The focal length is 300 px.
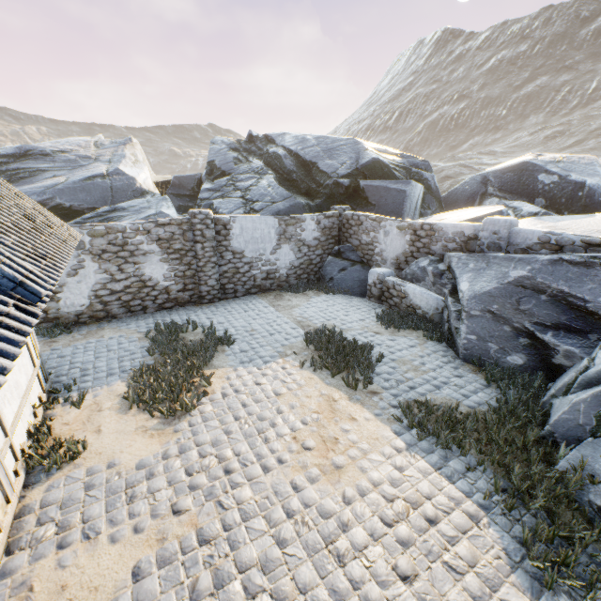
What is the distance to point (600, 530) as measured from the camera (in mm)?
3568

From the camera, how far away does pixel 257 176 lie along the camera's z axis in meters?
16.5

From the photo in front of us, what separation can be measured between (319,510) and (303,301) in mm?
7714

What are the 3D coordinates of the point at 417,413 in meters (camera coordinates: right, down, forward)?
(2.16, 2.09, 5.56)

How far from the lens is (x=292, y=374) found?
6.83 m

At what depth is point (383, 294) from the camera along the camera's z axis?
427 inches

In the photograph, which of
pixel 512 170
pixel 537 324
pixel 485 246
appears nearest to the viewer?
pixel 537 324

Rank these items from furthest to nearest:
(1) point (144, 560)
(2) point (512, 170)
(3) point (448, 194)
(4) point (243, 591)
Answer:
(3) point (448, 194) > (2) point (512, 170) > (1) point (144, 560) > (4) point (243, 591)

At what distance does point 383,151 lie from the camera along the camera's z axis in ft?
56.2

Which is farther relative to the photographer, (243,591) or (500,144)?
(500,144)

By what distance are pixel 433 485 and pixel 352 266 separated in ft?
29.7

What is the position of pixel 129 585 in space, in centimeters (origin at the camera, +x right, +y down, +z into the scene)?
(-182, 302, 319)

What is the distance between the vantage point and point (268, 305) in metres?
10.8

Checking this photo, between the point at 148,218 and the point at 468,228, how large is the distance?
12236 millimetres

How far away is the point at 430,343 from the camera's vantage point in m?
8.25

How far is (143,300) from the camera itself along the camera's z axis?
32.4ft

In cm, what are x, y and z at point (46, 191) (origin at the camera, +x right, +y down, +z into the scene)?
(-1214, -523, 1436)

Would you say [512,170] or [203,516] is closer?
[203,516]

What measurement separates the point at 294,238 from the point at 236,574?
1035 cm

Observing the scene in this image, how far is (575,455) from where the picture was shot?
4391mm

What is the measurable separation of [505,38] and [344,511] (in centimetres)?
10636

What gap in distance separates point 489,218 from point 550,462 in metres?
6.09
